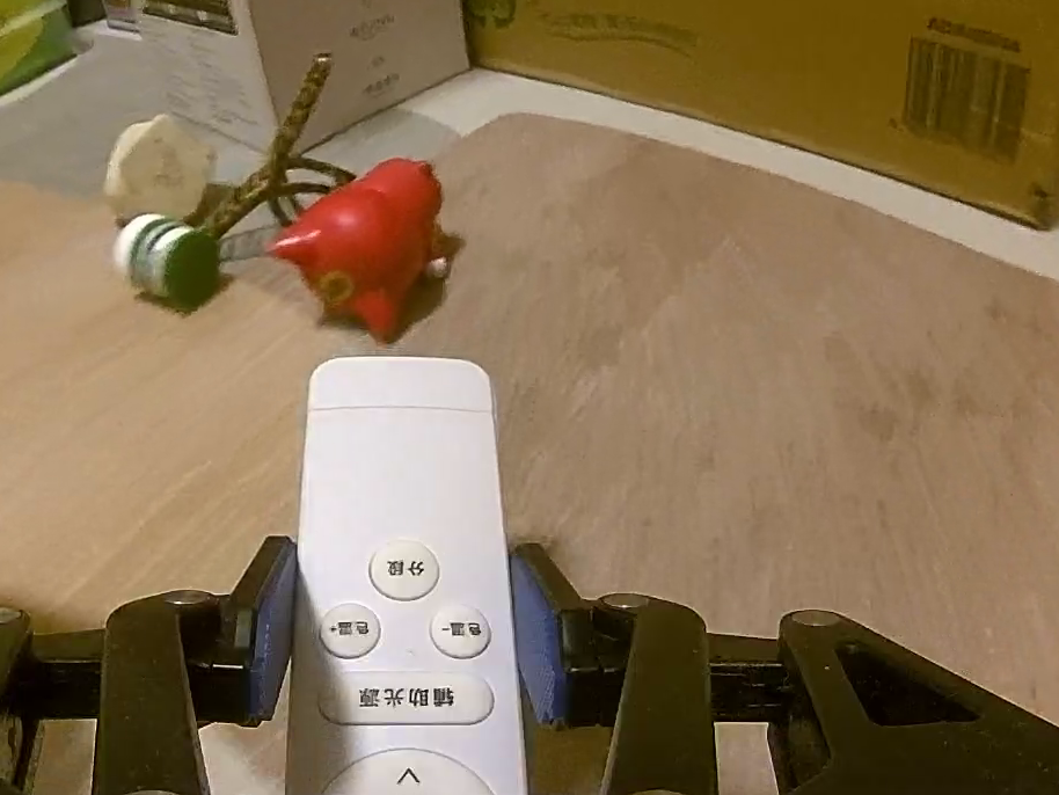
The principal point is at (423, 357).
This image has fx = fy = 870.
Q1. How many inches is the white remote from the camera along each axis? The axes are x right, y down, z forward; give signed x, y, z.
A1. [0.0, 1.8, 4.9]

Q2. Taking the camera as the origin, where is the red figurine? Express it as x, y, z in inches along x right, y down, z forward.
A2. [-0.6, -1.4, 11.5]

